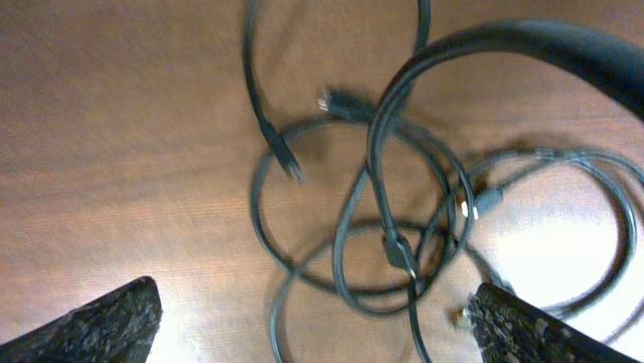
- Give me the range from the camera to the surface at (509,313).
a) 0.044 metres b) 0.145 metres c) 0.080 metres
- c)
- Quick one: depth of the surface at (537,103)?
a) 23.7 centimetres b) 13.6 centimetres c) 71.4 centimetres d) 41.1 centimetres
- a)
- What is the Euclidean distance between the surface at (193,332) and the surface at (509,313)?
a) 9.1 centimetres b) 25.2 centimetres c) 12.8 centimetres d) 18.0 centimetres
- b)
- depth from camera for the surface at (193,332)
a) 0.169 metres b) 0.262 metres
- b)
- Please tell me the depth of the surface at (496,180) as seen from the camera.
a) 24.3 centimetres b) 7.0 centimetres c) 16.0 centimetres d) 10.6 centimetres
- a)
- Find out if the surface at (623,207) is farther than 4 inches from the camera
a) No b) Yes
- b)
